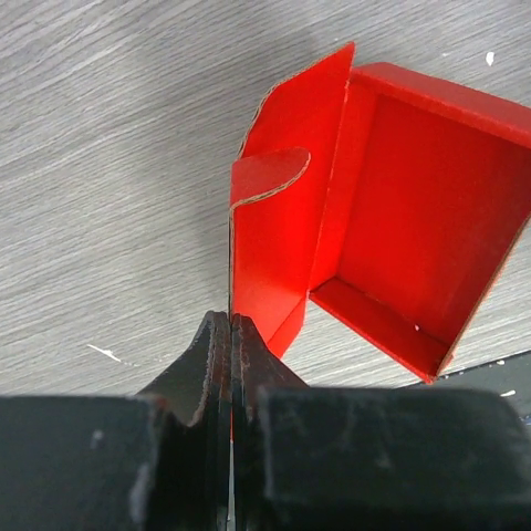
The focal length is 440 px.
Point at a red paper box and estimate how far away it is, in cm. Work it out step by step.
Position in the image: (389, 183)
Edges: (347, 325), (434, 79)
Apparent size = sqrt((434 - 347)**2 + (325 - 79)**2) = 261 px
Physical size ~ 12.0 cm
Depth = focal length * physical size / apparent size = 440 * 12.0 / 261 = 20.2 cm
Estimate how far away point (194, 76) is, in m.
0.217
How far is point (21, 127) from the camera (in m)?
0.228
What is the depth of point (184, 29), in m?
0.208
